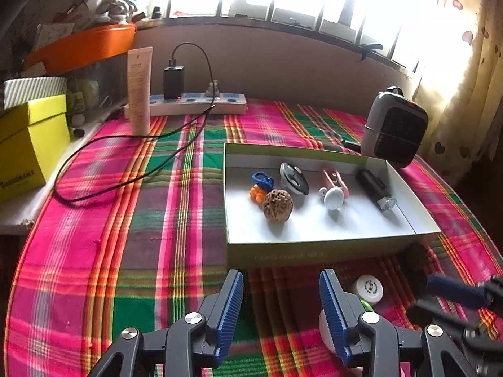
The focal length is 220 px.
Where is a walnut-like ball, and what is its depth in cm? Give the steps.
Pixel: (277, 203)
Endpoints: (274, 220), (280, 190)
Apparent size = √((280 - 274)² + (220 - 190)²) = 31 px
True size ≈ 2.9 cm
Depth = focal length × true size / apparent size = 220 × 2.9 / 31 = 20.6 cm
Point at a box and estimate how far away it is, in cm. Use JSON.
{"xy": [313, 241], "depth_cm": 16.6}
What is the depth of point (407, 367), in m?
0.136
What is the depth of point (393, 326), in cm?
6.9
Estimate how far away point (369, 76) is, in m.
0.572
